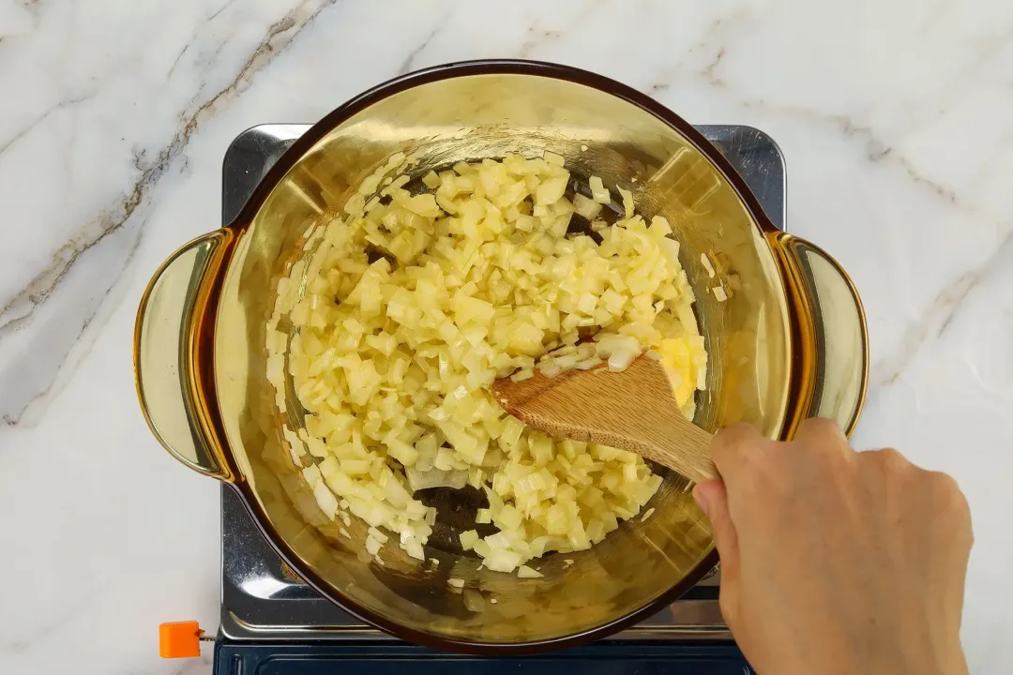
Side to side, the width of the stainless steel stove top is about 29.4cm.
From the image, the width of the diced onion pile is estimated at 20.0cm.
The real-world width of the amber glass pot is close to 30.8cm.
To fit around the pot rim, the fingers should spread 23.6cm.
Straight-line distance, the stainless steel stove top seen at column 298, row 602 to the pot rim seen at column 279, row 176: 20.3cm.
